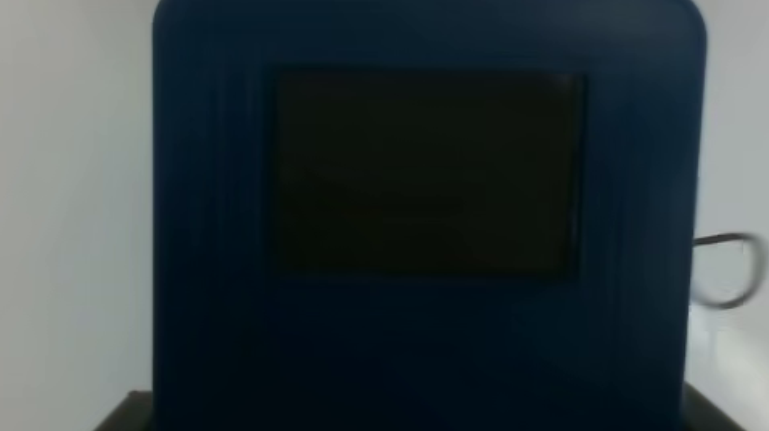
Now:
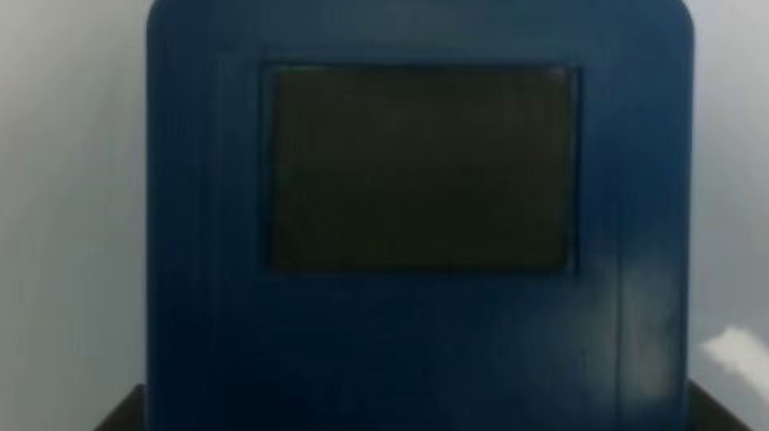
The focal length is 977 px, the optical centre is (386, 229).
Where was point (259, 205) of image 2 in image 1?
moved
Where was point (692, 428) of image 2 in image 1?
on the gripper
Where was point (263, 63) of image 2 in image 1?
moved
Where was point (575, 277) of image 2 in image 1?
moved
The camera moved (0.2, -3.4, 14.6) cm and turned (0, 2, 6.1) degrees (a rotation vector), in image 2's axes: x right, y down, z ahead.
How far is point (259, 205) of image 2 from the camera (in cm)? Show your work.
Match in image 1: it moved, so can't triangulate
Estimated depth ≈ 9.7 cm
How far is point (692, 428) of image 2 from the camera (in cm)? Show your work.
Match in image 1: it moves with the camera, so can't triangulate
Estimated depth ≈ 11.5 cm
